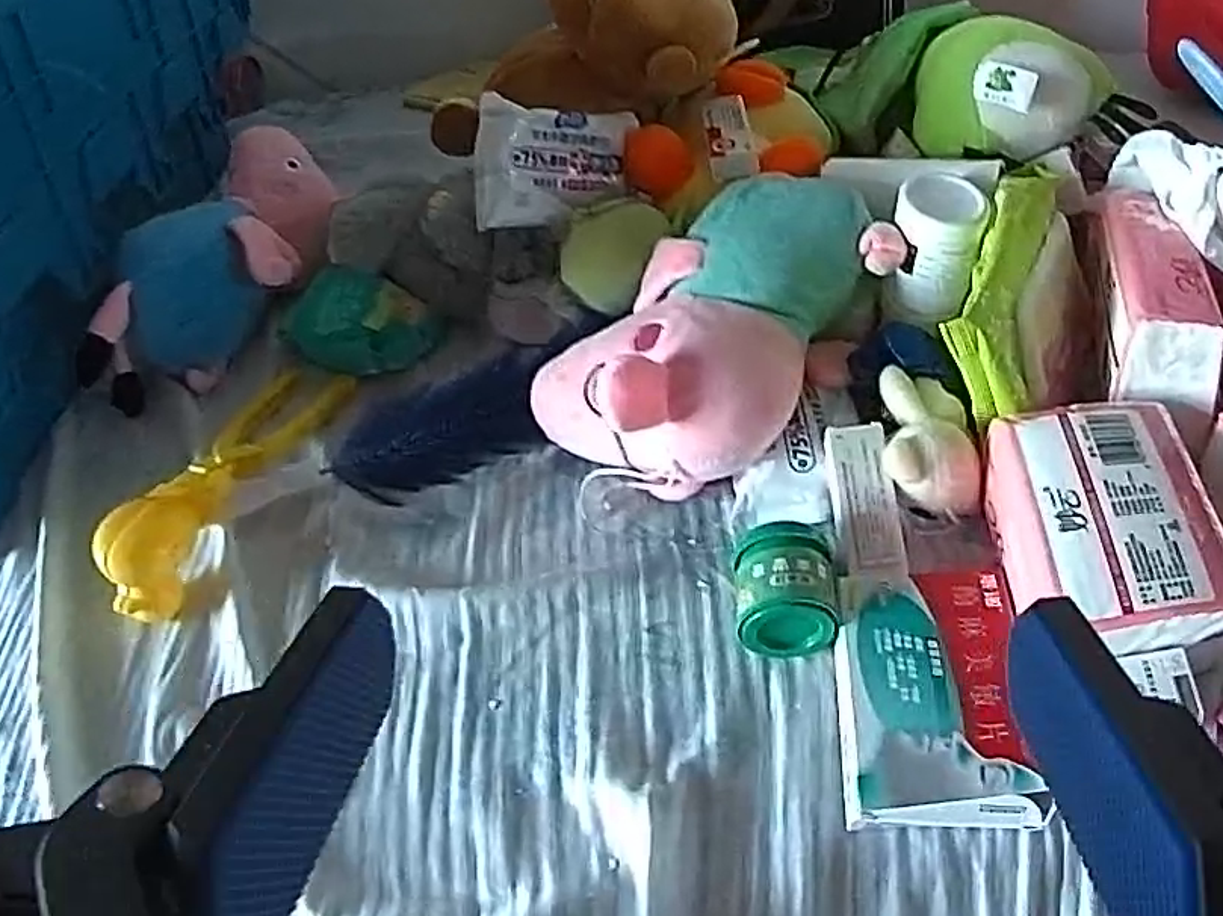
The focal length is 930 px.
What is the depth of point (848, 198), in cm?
45.3
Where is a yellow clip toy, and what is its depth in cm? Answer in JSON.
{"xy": [167, 535], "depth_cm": 37.9}
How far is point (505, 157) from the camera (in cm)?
47.7
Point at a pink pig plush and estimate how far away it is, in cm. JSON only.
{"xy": [681, 346], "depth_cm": 40.4}
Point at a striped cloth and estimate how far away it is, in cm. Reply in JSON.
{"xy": [635, 785], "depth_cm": 32.2}
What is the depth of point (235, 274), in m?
0.520
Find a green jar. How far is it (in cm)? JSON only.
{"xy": [786, 588], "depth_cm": 34.7}
